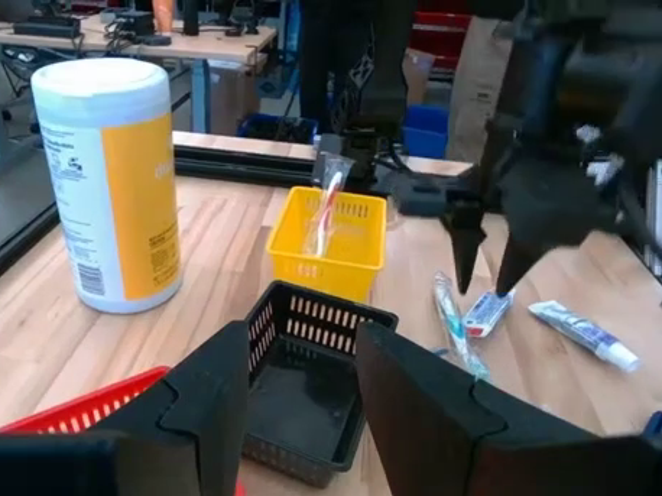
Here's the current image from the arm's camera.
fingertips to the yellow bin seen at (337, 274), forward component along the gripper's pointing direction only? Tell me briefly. Around 32.7 centimetres forward.
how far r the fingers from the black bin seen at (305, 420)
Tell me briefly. approx 27.3 centimetres
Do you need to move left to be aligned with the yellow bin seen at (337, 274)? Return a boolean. False
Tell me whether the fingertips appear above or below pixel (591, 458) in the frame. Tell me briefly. The fingertips appear above pixel (591, 458) in the frame.
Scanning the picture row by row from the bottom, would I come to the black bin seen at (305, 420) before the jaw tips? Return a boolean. True.
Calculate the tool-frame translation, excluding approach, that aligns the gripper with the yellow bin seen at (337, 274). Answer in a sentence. Go 6.1 centimetres right and 10.8 centimetres down.
